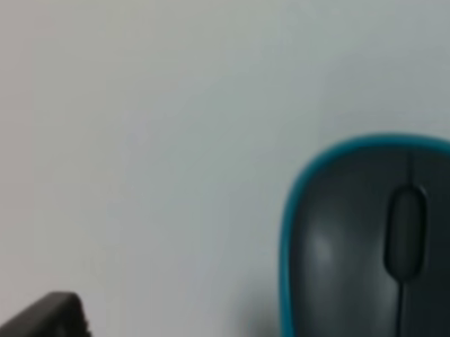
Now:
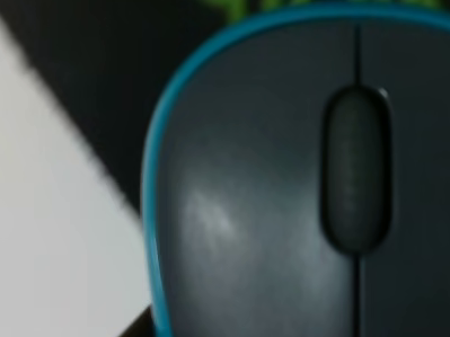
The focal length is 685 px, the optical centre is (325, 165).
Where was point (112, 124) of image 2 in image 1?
out of view
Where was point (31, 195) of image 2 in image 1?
out of view
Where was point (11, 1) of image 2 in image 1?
out of view
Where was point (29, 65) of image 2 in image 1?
out of view
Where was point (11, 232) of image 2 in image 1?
out of view
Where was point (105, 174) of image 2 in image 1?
out of view
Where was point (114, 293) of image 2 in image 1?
out of view
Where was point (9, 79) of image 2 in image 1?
out of view
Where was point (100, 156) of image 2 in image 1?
out of view
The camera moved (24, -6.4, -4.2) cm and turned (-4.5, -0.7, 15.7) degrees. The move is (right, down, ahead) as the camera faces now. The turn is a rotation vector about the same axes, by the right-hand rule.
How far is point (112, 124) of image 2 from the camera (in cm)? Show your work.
Match in image 1: out of view, so can't triangulate
Depth: about 18.2 cm
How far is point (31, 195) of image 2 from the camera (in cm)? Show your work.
Match in image 1: out of view, so can't triangulate
Depth: about 19.0 cm
